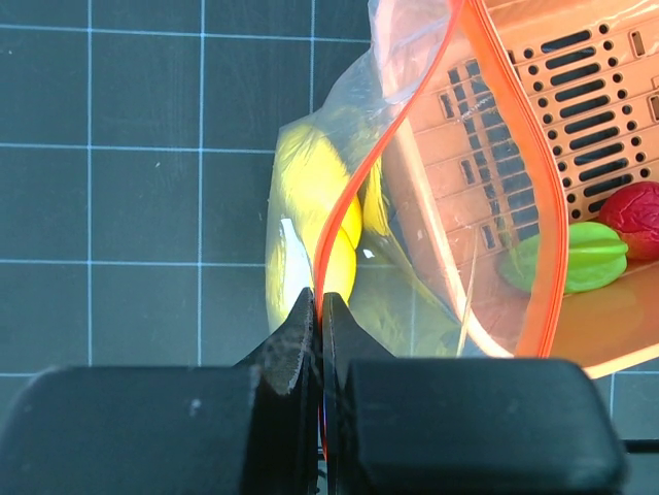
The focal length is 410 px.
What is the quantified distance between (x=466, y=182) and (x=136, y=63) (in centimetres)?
32.7

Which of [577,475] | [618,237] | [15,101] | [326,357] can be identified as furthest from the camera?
[15,101]

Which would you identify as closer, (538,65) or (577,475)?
(577,475)

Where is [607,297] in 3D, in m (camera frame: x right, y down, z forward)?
(0.220, 0.038, 0.318)

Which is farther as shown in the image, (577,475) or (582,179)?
(582,179)

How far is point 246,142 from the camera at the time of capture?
1.252 ft

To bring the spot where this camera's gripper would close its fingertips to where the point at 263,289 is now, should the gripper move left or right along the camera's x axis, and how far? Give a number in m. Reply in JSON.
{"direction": "left", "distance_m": 0.061}

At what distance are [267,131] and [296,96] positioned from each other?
0.043 m

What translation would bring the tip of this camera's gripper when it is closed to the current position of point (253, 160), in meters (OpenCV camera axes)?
(-0.069, -0.103, 0.234)

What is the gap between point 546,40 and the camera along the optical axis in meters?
0.375

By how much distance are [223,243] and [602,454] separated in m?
0.376

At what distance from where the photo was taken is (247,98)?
14.95 inches

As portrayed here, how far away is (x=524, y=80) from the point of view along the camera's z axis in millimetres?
377

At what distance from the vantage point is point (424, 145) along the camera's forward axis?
371 mm

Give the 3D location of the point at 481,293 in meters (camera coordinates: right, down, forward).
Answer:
(0.140, 0.040, 0.374)

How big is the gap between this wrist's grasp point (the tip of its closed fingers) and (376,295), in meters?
0.251

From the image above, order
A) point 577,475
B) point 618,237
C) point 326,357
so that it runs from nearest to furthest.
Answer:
point 577,475, point 326,357, point 618,237

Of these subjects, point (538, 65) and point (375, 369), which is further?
point (538, 65)

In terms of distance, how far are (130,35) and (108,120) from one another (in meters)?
0.081

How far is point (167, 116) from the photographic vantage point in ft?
1.235

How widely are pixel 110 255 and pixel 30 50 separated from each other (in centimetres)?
20.0

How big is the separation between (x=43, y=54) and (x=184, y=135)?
0.147 meters

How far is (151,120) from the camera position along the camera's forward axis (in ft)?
1.233

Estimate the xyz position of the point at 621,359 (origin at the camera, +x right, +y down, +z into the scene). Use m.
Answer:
(0.174, 0.065, 0.239)

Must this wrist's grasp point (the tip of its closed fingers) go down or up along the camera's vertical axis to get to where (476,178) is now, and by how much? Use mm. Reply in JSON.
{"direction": "up", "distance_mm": 84}

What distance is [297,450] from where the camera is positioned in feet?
0.195

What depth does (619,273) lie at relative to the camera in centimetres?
32.7
